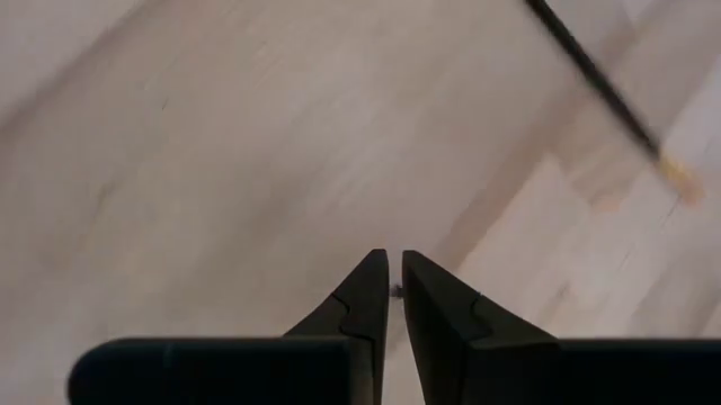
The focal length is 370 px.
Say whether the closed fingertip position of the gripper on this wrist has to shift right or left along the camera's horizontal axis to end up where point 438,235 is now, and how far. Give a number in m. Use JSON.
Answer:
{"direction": "right", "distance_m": 0.019}

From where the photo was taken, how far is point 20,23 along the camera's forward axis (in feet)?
0.315

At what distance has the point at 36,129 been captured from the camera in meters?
0.098

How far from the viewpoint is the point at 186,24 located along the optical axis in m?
0.109

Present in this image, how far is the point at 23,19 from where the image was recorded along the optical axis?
0.315ft

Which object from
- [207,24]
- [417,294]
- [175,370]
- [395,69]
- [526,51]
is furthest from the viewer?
[526,51]

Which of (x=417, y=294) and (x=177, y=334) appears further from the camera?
(x=177, y=334)

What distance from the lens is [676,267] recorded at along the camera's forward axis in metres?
0.196

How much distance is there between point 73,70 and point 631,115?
0.744 feet

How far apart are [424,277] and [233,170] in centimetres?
6.9

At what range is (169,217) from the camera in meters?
0.110

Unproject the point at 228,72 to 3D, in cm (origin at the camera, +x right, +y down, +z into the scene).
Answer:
(-4.2, -4.2, 11.4)

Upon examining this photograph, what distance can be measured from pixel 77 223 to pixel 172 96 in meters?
0.045

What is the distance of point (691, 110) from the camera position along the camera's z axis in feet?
0.637

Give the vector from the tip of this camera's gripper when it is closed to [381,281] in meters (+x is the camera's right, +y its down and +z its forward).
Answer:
(-0.006, -0.002, -0.027)

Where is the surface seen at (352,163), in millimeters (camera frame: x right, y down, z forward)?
(-4, -15, 129)

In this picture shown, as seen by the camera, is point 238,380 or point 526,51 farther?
point 526,51

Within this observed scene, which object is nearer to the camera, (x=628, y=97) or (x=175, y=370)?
(x=175, y=370)

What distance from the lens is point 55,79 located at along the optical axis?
3.89 inches

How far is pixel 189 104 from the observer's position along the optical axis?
4.35 inches

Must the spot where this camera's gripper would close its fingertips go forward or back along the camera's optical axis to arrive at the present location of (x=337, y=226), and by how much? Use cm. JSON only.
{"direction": "forward", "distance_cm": 1.9}

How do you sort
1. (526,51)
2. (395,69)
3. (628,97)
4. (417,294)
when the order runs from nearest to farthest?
(417,294) < (395,69) < (526,51) < (628,97)

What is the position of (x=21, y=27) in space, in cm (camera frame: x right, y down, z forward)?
(-9.1, -4.7, 9.6)

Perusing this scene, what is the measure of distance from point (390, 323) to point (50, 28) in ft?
0.452

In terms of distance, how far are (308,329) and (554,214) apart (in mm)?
140

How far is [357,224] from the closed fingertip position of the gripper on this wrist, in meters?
0.027

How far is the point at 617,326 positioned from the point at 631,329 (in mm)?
11
